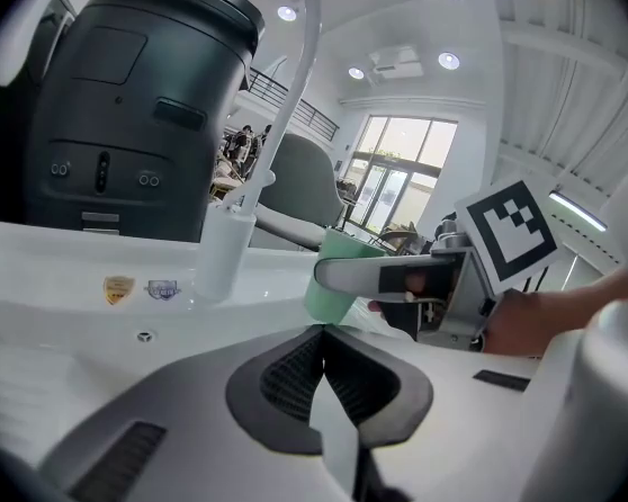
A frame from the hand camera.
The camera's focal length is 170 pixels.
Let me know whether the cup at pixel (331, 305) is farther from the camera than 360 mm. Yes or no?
no
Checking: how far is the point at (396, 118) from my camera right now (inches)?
164.2 in
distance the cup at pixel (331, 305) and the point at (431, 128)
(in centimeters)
577.6 cm
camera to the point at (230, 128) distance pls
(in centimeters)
407.9 cm
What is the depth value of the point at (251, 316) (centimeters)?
20.5 cm
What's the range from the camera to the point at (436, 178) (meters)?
3.586 m
